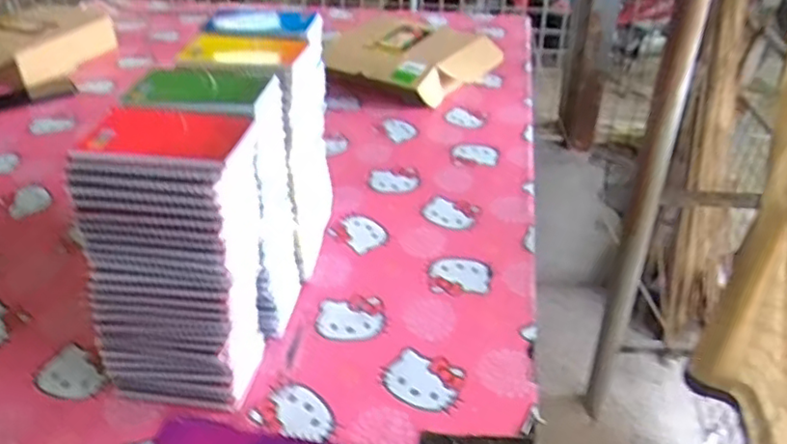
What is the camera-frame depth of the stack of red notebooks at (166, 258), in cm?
62.3
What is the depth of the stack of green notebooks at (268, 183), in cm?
70.3
